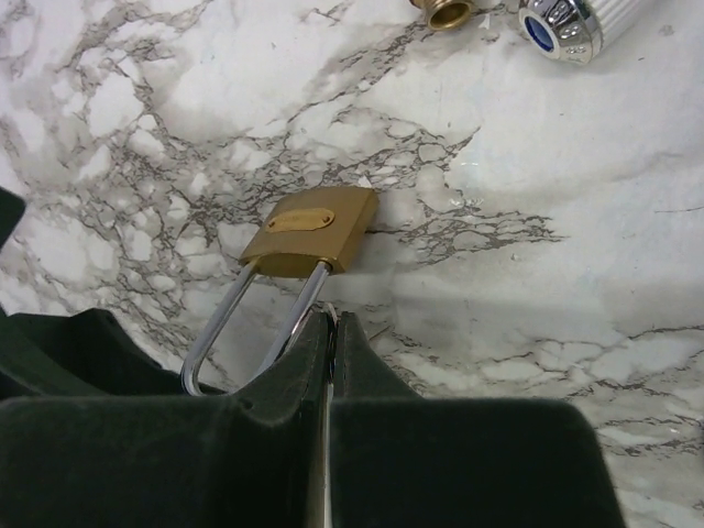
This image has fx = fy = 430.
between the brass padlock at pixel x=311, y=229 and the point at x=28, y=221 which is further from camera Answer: the point at x=28, y=221
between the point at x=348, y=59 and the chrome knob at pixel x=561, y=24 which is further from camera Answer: the point at x=348, y=59
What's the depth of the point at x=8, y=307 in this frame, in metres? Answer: around 0.377 m
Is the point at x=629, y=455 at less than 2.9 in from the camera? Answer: no
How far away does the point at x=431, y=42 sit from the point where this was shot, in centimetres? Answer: around 19.2 cm
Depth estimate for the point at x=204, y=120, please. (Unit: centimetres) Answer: around 25.6 cm
